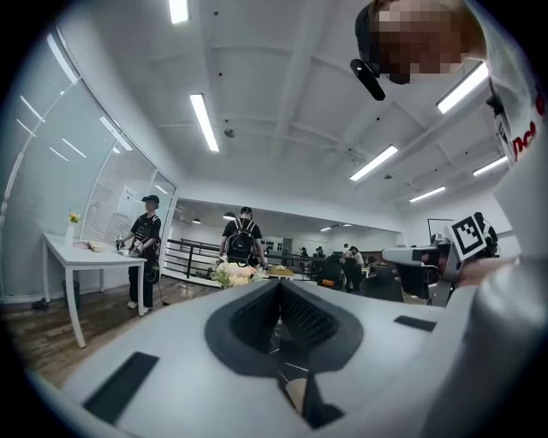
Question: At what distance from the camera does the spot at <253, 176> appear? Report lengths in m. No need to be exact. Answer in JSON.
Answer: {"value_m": 3.45}

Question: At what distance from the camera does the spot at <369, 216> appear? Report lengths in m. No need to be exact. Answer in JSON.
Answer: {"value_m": 3.83}

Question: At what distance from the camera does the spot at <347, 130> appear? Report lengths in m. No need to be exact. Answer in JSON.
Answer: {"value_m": 2.34}

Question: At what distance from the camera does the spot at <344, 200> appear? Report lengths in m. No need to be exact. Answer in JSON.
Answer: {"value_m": 3.80}

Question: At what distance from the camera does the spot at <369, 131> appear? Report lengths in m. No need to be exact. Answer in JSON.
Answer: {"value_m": 2.13}

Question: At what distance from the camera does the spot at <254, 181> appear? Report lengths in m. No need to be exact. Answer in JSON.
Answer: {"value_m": 3.43}

